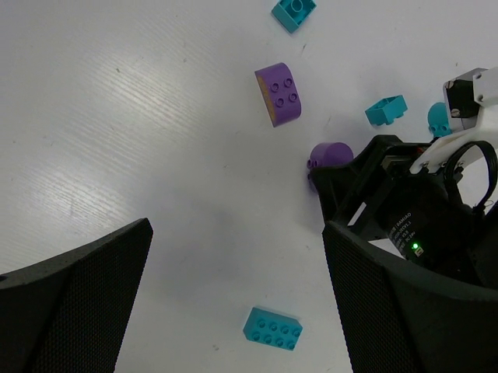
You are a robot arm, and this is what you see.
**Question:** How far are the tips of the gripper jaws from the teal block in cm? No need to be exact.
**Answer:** 27 cm

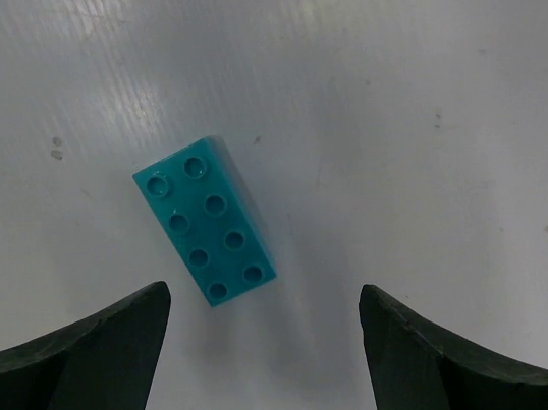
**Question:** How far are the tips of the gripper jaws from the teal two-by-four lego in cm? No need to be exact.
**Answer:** 3 cm

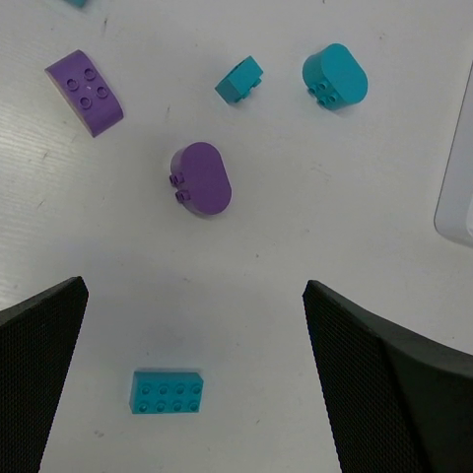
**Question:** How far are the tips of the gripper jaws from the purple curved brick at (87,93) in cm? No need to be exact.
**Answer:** 22 cm

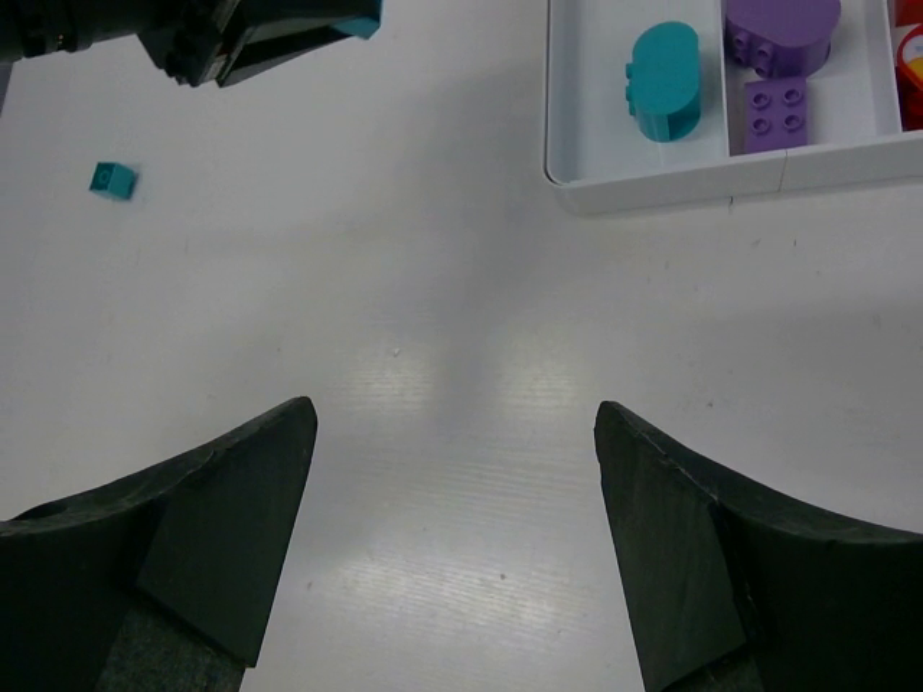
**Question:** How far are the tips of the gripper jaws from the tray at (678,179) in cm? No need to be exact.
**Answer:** 24 cm

